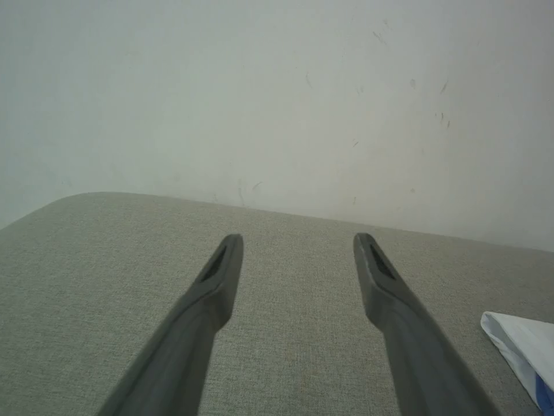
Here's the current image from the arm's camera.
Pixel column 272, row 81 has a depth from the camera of 21.3 inches.
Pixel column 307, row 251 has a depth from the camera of 15.6 inches.
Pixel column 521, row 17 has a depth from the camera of 17.5 inches.
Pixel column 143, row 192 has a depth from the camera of 26.5 inches.
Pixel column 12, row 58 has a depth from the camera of 22.4 inches.
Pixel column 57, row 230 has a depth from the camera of 16.2 inches.
